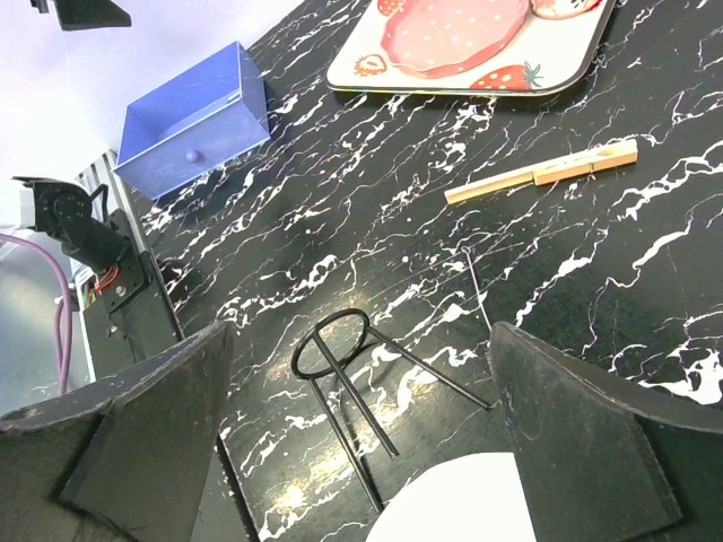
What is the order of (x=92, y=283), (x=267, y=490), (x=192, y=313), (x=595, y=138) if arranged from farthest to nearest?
(x=92, y=283) > (x=192, y=313) > (x=595, y=138) > (x=267, y=490)

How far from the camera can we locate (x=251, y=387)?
1.487 ft

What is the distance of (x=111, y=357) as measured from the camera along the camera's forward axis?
0.56 metres

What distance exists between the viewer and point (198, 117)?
2.453ft

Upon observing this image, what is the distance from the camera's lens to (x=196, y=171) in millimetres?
668

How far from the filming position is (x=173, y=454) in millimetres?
103

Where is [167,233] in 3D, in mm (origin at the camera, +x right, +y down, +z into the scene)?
(-288, -62, 639)

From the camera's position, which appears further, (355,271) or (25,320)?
(25,320)

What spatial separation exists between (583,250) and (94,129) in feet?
2.79

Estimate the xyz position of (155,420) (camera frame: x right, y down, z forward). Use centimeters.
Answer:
(-4.5, 3.1, 9.4)

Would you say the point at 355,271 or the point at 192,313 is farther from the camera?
the point at 192,313

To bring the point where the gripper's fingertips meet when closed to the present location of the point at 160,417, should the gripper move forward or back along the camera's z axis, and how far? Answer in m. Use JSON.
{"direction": "back", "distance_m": 0.053}

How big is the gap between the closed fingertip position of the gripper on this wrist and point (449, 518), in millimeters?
216

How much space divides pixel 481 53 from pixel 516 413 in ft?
1.70

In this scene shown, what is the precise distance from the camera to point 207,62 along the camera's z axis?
2.286ft

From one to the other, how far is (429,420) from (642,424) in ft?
1.03

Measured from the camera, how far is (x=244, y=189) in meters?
0.61

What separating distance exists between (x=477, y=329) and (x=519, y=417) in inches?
10.62

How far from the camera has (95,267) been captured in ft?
2.03

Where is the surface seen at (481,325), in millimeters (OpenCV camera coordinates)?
(101, 44, 386)

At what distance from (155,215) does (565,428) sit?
69.9cm

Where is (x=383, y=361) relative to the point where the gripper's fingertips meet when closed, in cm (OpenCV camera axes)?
(1.8, 6.0, 25.8)

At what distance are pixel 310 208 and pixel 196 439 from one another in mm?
447

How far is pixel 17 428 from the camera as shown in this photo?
0.07 m

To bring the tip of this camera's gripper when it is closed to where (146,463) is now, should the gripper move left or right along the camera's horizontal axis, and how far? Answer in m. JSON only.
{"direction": "left", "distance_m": 0.044}

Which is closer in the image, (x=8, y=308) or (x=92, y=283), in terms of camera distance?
(x=92, y=283)

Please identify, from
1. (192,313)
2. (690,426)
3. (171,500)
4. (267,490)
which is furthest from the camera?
(192,313)
